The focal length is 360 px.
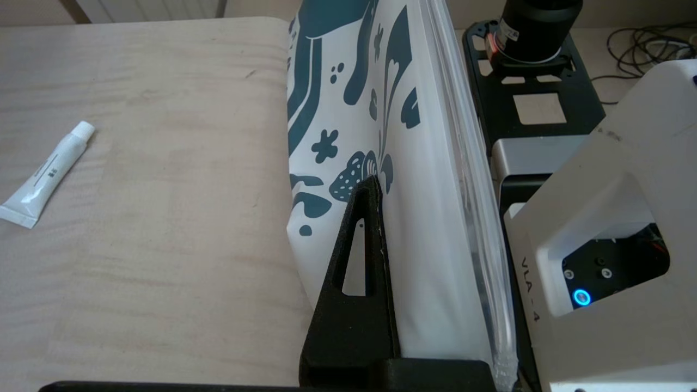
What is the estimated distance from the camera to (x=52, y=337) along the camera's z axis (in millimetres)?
182

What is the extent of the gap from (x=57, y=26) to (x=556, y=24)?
508mm

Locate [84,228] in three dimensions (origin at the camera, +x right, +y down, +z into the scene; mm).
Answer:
(-158, 15, 210)

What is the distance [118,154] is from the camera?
9.21 inches

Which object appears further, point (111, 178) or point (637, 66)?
point (637, 66)

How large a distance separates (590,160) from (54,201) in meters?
0.349

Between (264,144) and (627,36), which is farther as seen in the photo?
(627,36)

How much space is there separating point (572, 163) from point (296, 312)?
22.6 centimetres

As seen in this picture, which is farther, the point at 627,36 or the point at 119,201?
the point at 627,36

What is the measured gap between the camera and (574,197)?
0.263 metres

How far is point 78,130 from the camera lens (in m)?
0.231

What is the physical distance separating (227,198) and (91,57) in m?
0.180

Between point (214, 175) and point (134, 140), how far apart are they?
0.067m

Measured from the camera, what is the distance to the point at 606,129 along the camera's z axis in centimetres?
22.2

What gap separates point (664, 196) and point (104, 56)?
385mm

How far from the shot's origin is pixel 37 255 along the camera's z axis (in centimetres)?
20.3

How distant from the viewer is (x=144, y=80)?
264mm

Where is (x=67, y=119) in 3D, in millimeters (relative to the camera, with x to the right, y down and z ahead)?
(-200, -59, 249)

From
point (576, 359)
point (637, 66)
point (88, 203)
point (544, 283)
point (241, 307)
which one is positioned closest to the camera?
point (241, 307)

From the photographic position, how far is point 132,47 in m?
0.282

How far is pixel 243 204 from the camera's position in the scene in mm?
216

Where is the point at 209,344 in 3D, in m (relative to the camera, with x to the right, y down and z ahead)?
(-0.071, 0.072, 0.180)

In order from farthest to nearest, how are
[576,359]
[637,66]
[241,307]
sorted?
[637,66]
[576,359]
[241,307]
